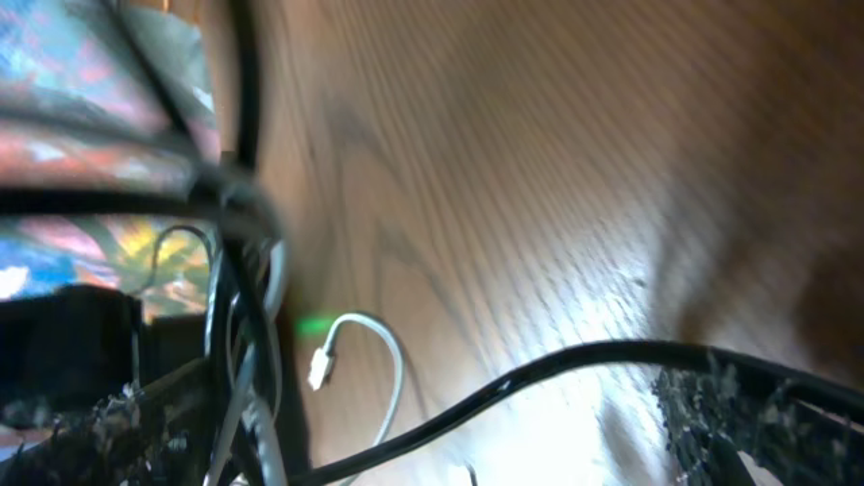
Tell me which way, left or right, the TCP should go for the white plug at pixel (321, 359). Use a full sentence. Measured against the claw, the white plug at pixel (321, 359) lies left.
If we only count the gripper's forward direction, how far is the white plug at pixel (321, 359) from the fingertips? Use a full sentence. The forward offset of the white plug at pixel (321, 359) from the gripper's fingertips along the gripper's axis is 6.4 in.
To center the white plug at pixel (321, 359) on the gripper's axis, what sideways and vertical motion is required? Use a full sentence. It's 2.9 in left and 4.9 in down in the gripper's frame.
